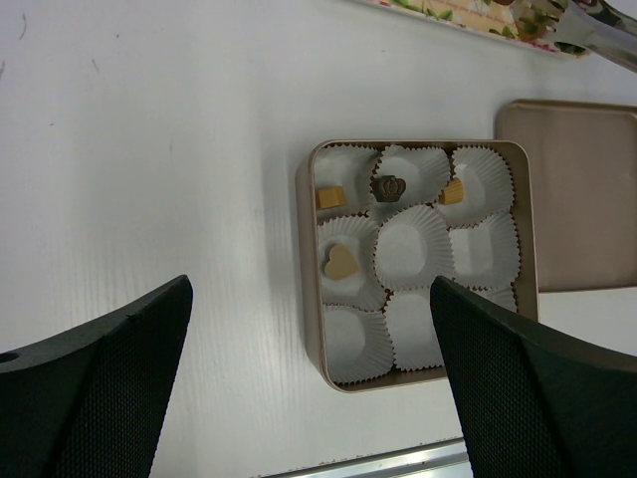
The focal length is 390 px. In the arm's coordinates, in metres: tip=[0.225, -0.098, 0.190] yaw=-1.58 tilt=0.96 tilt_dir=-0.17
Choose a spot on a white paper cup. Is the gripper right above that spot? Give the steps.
White paper cup: at (356, 339)
Spot straight below the gripper: (265, 276)
Error right in the picture ≈ 0.077 m
Error up in the picture ≈ -0.053 m
Picture right, in the arm's axes = (cos(yaw), sin(yaw)) = (cos(-1.58), sin(-1.58)) = (-0.009, -1.000)
Picture up, in the arm's axes = (-sin(yaw), cos(yaw)) = (1.000, -0.009)
Move = error right × picture right + error up × picture up = 0.077 × (-0.009, -1.000) + (-0.053) × (1.000, -0.009) = (-0.054, -0.077) m
New position = tip + move = (0.225, -0.098) + (-0.054, -0.077) = (0.171, -0.175) m
Length of the move = √((-0.054)² + (-0.077)²) = 0.094 m
Lined up (within 0.02 m)? 0.094 ≥ 0.02, so no
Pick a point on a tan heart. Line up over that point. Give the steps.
Tan heart: at (341, 266)
Spot straight below the gripper: (265, 276)
Error right in the picture ≈ 0.061 m
Error up in the picture ≈ 0.008 m
Picture right, in the arm's axes = (cos(yaw), sin(yaw)) = (cos(-1.58), sin(-1.58)) = (-0.009, -1.000)
Picture up, in the arm's axes = (-sin(yaw), cos(yaw)) = (1.000, -0.009)
Move = error right × picture right + error up × picture up = 0.061 × (-0.009, -1.000) + 0.008 × (1.000, -0.009) = (0.007, -0.061) m
New position = tip + move = (0.225, -0.098) + (0.007, -0.061) = (0.232, -0.159) m
Length of the move = √(0.007² + (-0.061)²) = 0.061 m
Lined up already (within 0.02 m)? 0.061 ≥ 0.02, so no
